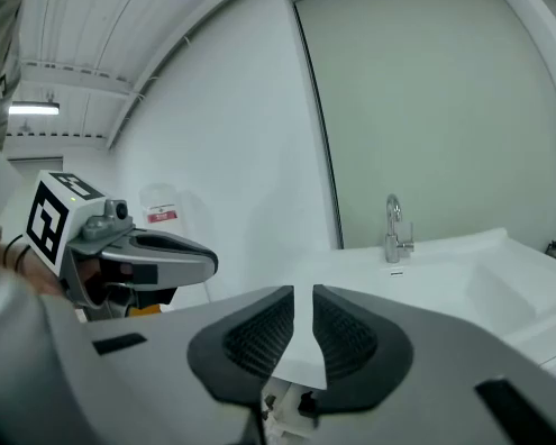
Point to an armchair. There isn't an armchair in this view.
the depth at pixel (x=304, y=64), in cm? Around 64.4 cm.
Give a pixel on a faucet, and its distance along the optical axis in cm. (x=392, y=236), 51.4 cm
